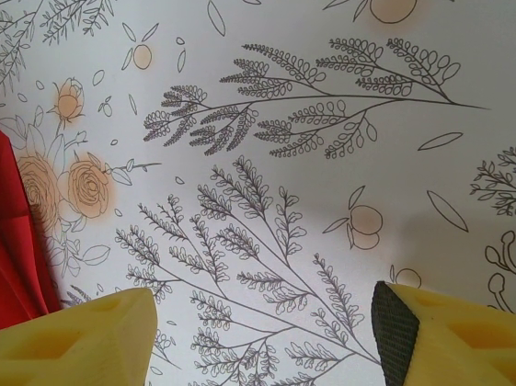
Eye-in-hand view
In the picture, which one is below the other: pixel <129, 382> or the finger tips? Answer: Pixel <129, 382> appears below the finger tips in the picture.
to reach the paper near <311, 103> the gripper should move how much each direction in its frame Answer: Move 1.4 centimetres to the right, 4.3 centimetres up and 3.6 centimetres forward.
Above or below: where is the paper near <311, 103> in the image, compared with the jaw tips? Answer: The paper near <311, 103> appears above the jaw tips in the image.
